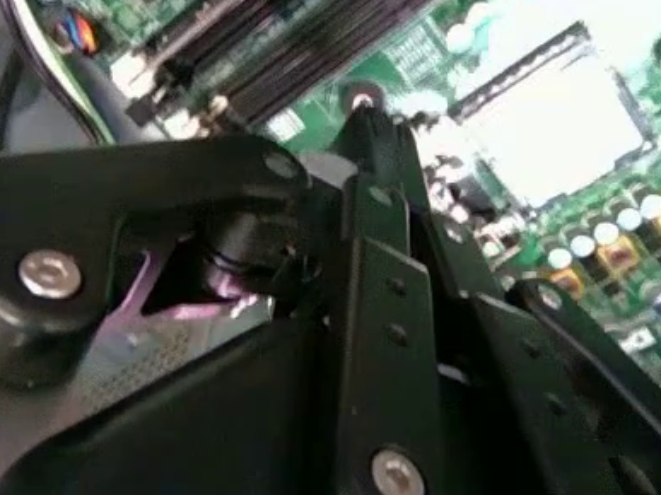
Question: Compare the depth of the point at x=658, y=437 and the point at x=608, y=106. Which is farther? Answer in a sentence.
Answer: Of the point at x=658, y=437 and the point at x=608, y=106, the one with the larger depth is the point at x=608, y=106.

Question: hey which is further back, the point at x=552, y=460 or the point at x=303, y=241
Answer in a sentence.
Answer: For the point at x=552, y=460 versus the point at x=303, y=241, the deeper object is the point at x=303, y=241.

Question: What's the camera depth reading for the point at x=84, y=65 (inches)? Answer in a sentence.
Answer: The depth of the point at x=84, y=65 is 7.0 in.

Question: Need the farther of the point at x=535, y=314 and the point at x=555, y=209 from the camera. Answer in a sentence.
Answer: Between the point at x=535, y=314 and the point at x=555, y=209, the one lying at greater depth is the point at x=555, y=209.

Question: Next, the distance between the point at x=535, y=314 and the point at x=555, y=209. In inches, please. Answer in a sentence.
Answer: The direct distance between the point at x=535, y=314 and the point at x=555, y=209 works out to 3.4 in.

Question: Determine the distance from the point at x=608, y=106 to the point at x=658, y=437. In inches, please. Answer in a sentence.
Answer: A string stretched from the point at x=608, y=106 to the point at x=658, y=437 would measure 4.0 in.

